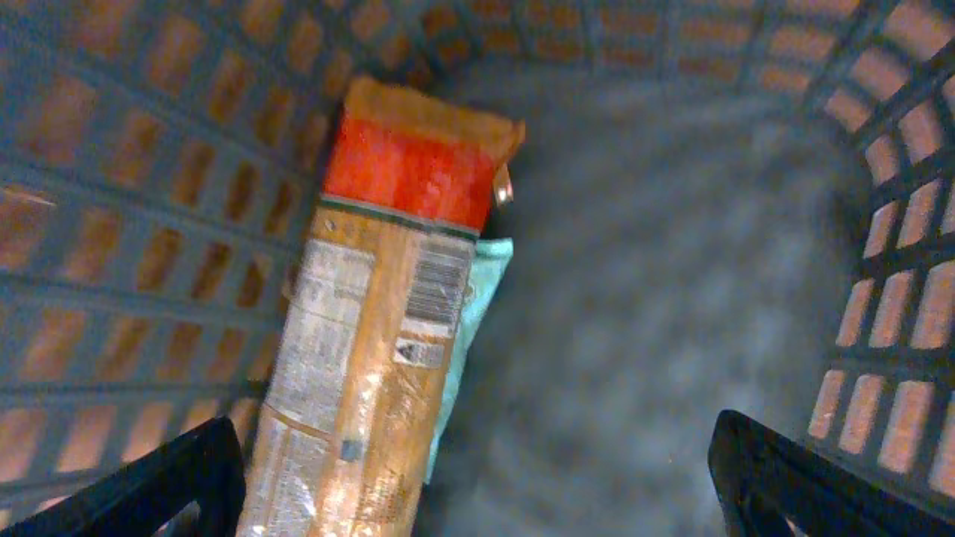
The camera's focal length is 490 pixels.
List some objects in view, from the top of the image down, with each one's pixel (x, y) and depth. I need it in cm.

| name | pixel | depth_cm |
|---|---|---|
| gray plastic basket | [161, 164] | 17.8 |
| teal plastic packet | [491, 257] | 24.2 |

